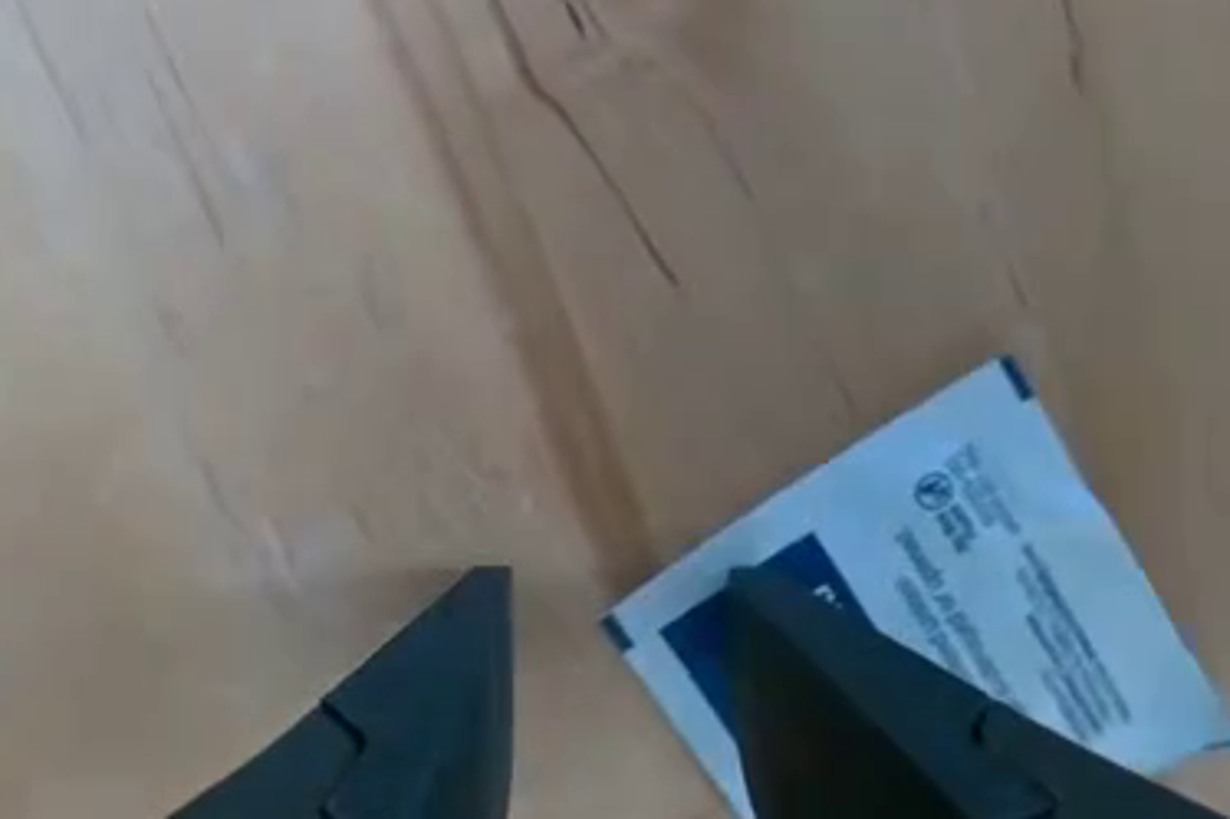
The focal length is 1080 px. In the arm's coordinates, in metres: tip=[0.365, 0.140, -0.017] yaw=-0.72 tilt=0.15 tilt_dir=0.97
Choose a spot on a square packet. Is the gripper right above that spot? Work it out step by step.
Square packet: at (945, 606)
Where the gripper would land: (625, 610)
Error right in the picture: about 0.029 m
Error up in the picture: about 0.003 m
Picture right, in the arm's axes = (cos(yaw), sin(yaw)) = (cos(-0.72), sin(-0.72)) = (0.752, -0.659)
Picture up, in the arm's axes = (-sin(yaw), cos(yaw)) = (0.659, 0.752)
Move = error right * picture right + error up * picture up = 0.029 * (0.752, -0.659) + 0.003 * (0.659, 0.752) = (0.024, -0.017) m
Goal = tip + move = (0.365, 0.140) + (0.024, -0.017) = (0.389, 0.123) m
Length of the move = sqrt(0.024^2 + (-0.017)^2) = 0.029 m
Lined up (within 0.02 m)? 0.029 >= 0.02, so no
